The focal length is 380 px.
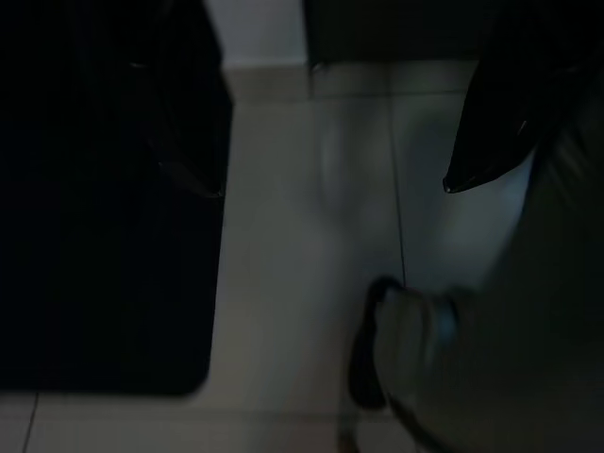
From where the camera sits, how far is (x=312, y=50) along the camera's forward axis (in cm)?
70.6

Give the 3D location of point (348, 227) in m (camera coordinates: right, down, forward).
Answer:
(0.076, -0.010, 0.619)

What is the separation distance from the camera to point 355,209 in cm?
62.8

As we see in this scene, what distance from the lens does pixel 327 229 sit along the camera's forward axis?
620mm

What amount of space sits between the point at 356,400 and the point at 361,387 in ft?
0.066

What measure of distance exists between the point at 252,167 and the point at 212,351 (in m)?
0.316

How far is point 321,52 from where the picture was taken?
715 millimetres

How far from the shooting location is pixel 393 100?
0.694 m

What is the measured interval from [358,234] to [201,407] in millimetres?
355

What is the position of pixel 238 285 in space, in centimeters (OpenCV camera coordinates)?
(-10.3, 8.2, 60.1)

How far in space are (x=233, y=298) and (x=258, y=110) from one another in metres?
0.353

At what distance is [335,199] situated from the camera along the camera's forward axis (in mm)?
636

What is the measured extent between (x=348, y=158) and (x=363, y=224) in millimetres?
126

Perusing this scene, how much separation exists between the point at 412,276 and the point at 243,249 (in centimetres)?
27.6

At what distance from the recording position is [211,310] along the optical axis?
0.587 meters

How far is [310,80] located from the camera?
70.2 centimetres

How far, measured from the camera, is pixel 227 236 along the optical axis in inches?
24.77

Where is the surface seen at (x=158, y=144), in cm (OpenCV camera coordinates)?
(-3.2, -2.0, 8.3)
